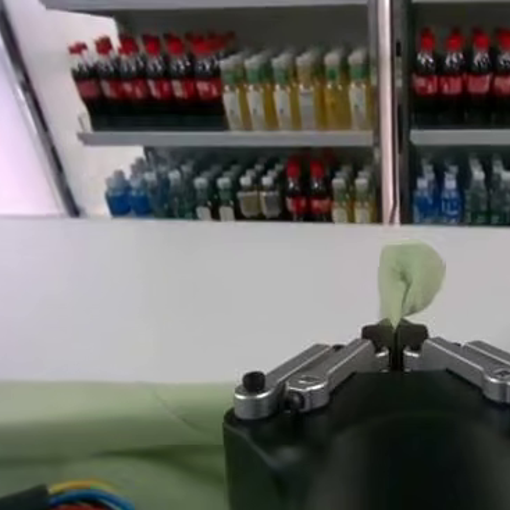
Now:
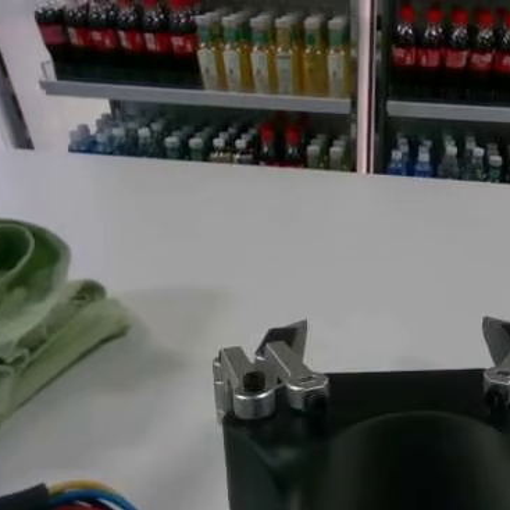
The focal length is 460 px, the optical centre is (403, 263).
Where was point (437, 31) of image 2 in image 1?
[457, 57]
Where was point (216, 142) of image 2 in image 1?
[243, 181]
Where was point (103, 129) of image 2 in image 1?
[137, 174]
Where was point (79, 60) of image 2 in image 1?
[113, 111]
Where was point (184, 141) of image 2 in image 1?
[212, 181]
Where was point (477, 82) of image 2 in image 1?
[501, 105]
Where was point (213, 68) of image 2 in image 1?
[237, 110]
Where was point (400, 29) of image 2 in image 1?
[421, 58]
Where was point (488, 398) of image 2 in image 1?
on the gripper
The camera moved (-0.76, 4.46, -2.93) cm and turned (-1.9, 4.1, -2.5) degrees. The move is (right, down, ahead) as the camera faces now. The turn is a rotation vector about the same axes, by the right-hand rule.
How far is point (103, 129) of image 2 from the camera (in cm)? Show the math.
Match in image 1: (137, 174)
Lens distortion: small
With the camera's turn undone = (137, 174) rotated by (1.9, -4.1, 2.5) degrees = (94, 141)
Disparity in y = 141 − 129 = 12 px
Pixels from centre = 141 − 263 = -122 px
Depth = (focal length × move down − pixels from centre × move ahead) / disparity = (460 × 4.46 − (-122) × (-2.93)) / 12 = (2051.6 − 357.46) / 12 = 1694.14 / 12 = 141.2 cm
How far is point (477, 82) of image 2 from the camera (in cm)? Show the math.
Match in image 1: (501, 105)
Lens distortion: small
With the camera's turn undone = (501, 105) rotated by (1.9, -4.1, 2.5) degrees = (475, 94)
Disparity in y = 94 − 82 = 12 px
Pixels from centre = 94 − 263 = -169 px
Depth = (focal length × move down − pixels from centre × move ahead) / disparity = (460 × 4.46 − (-169) × (-2.93)) / 12 = (2051.6 − 495.17) / 12 = 1556.43 / 12 = 129.7 cm
